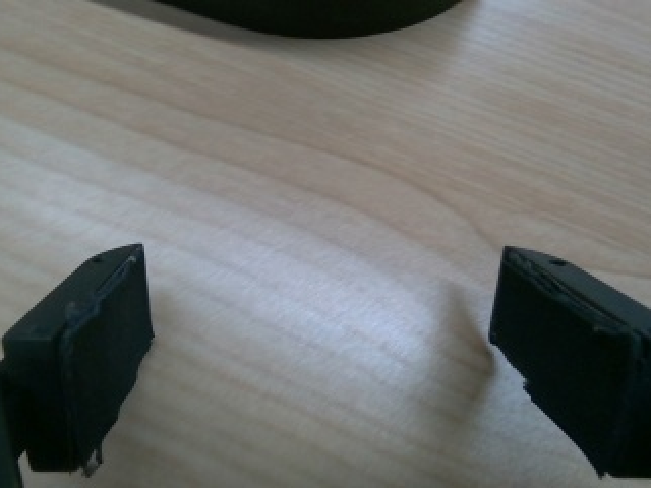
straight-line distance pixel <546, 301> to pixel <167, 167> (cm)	9
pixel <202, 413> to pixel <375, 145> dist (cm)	8
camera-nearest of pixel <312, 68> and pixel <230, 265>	pixel <230, 265>
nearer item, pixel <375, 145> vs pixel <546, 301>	pixel <546, 301>
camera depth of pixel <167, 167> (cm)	12
